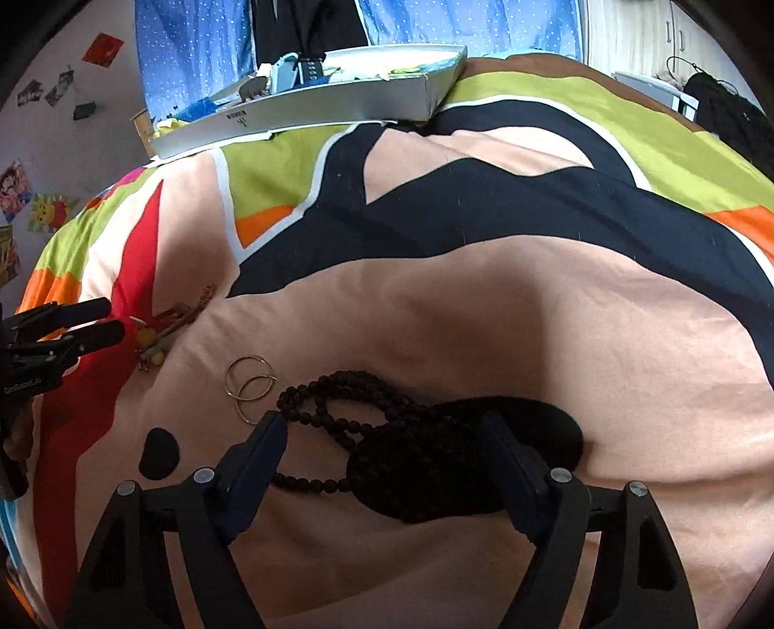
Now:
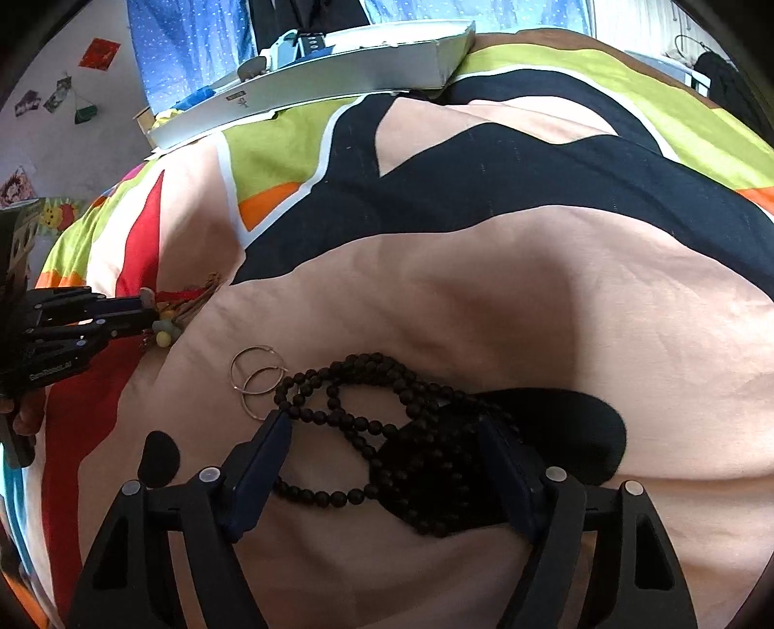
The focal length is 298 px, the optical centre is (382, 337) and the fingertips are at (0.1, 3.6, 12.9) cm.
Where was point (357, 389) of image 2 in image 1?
[342, 401]
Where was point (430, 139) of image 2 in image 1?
[413, 172]
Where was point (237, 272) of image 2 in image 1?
[232, 285]
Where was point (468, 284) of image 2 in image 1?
[441, 304]
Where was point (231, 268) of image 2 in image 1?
[226, 281]
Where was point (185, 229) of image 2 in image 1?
[182, 241]
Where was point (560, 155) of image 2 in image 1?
[532, 188]
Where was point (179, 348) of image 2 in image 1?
[177, 352]
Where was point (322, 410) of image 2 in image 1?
[308, 411]
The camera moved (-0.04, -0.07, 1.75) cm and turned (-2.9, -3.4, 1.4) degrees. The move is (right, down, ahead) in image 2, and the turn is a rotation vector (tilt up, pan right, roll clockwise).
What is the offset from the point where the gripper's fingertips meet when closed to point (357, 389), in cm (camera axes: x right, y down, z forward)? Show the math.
In image 1: (342, 401)
Lens distortion: small
Without the rotation = (342, 401) rotated by (2.9, 3.4, -1.4) degrees = (362, 386)
Parallax in x = 362 - 357 = 5 px, too small to triangulate
Depth by eye ~ 13.0 cm
Right of the camera = (x - centre x) * depth / focal length = (357 - 382) * 13.0 / 298 = -1.1 cm
Down from the camera = (y - centre y) * depth / focal length = (389 - 337) * 13.0 / 298 = 2.3 cm
From the fingertips = (right, down, depth) - fingertips = (-1.1, 2.3, 13.0) - (0.1, 3.6, 12.9) = (-1.2, -1.3, 0.1) cm
Is that point where the fingertips would close? maybe
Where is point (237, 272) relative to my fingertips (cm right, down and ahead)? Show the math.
In image 1: (232, 285)
Lens distortion: too large to triangulate
Depth by eye ~ 17.6 cm
Right of the camera ~ -9.5 cm
Down from the camera ~ -4.3 cm
From the fingertips = (right, down, depth) - fingertips = (-9.5, -4.3, 17.6) - (0.1, 3.6, 12.9) = (-9.6, -7.9, 4.7) cm
Is that point where the fingertips would close? no
